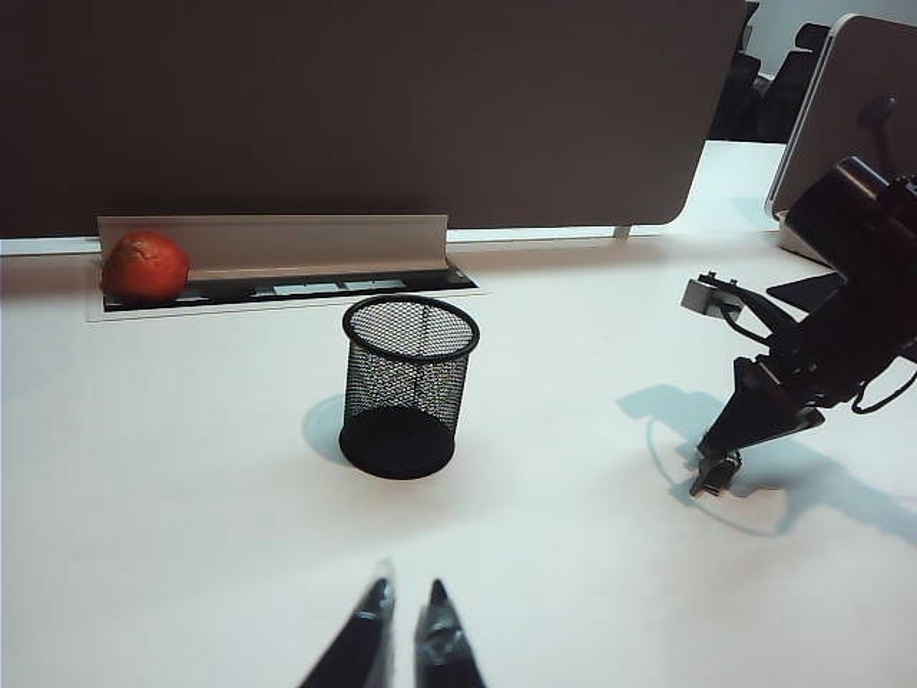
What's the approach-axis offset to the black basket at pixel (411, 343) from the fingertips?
Roughly 35 centimeters
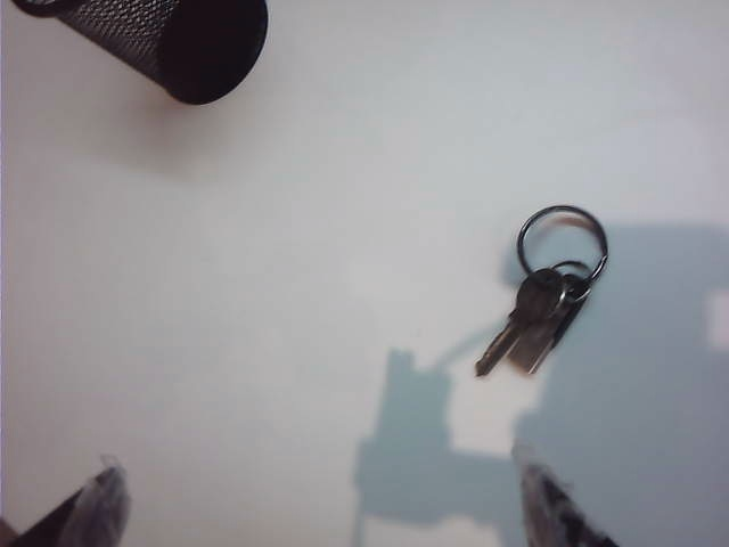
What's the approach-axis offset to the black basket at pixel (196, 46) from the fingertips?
Roughly 24 centimeters
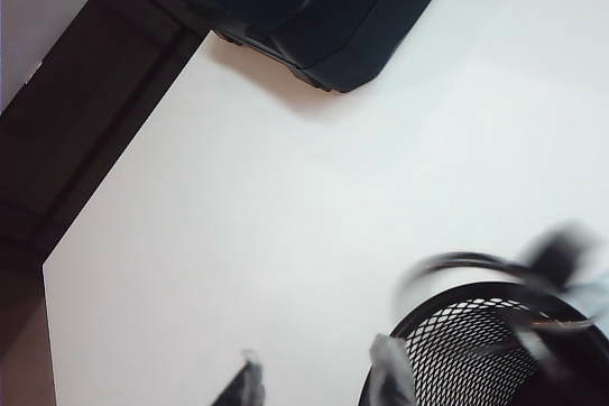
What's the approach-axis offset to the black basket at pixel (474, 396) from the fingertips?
Roughly 7 centimeters
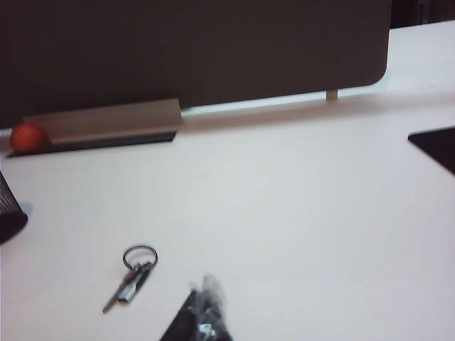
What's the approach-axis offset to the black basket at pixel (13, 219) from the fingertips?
Roughly 27 centimeters
